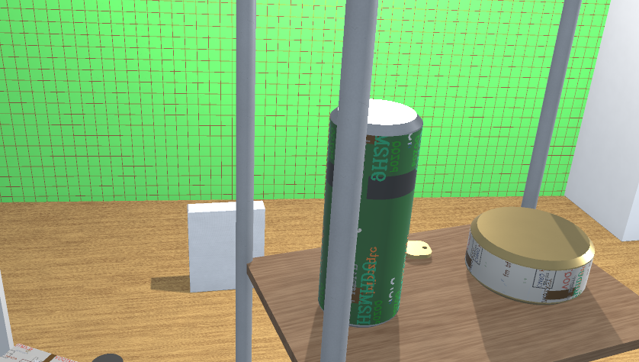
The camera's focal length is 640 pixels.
How far back is pixel (439, 265) relative to pixel (384, 247), as seen by the camera (cm)? Use a full sentence. Answer: Along the optical axis, pixel (439, 265) is offset behind pixel (384, 247) by 9.9cm.
distance camera the can seen at (529, 255)
I need it in cm. Use a full sentence. Answer: The distance from the camera to the can seen at (529, 255) comes out to 42.1cm.
Relative to the camera, is pixel (331, 126) farther off than pixel (84, 358)? Answer yes or no. Answer: No
How much more depth does pixel (526, 195) have than pixel (347, 112) (cm)? Use a full sentence. Answer: From the viewpoint, pixel (526, 195) is farther than pixel (347, 112) by approximately 28.7cm.
Can you tell how far pixel (605, 321) is from the camera (cm)? Use a full sentence. Answer: The image puts pixel (605, 321) at a depth of 41.9cm.
How far from pixel (605, 321) is pixel (384, 247) (cm)? Use a full sentence. Answer: The distance separating pixel (384, 247) and pixel (605, 321) is roughly 16.6cm.
Length of the straight line joining the can seen at (529, 255) and pixel (84, 358) (cm)? Use a full sentence. Answer: The segment joining the can seen at (529, 255) and pixel (84, 358) has a length of 204.5cm.
